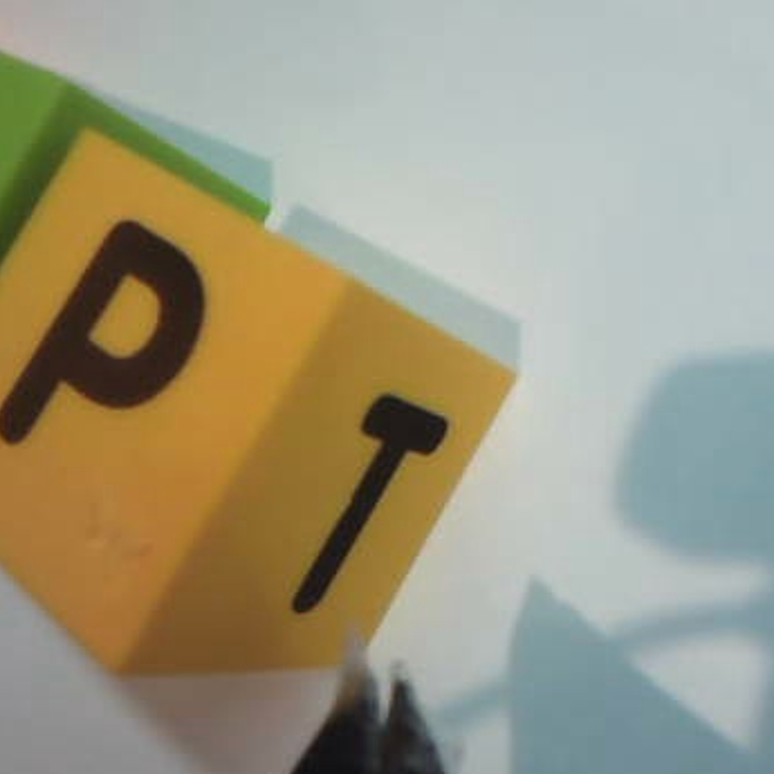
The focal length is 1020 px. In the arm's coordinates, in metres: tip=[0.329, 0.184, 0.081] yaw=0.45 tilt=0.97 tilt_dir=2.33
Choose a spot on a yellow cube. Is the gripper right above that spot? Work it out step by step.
Yellow cube: pixel (205, 440)
Where the gripper would land: (559, 696)
Error right in the picture ≈ -0.024 m
Error up in the picture ≈ 0.026 m
Picture right, in the arm's axes = (cos(yaw), sin(yaw)) = (cos(0.45), sin(0.45)) = (0.900, 0.435)
Picture up, in the arm's axes = (-sin(yaw), cos(yaw)) = (-0.435, 0.900)
Move = error right × picture right + error up × picture up = -0.024 × (0.900, 0.435) + 0.026 × (-0.435, 0.900) = (-0.033, 0.013) m
Goal = tip + move = (0.329, 0.184) + (-0.033, 0.013) = (0.296, 0.197) m
Distance to move = √((-0.033)² + 0.013²) = 0.035 m
Lined up (within 0.02 m)? 0.035 ≥ 0.02, so no
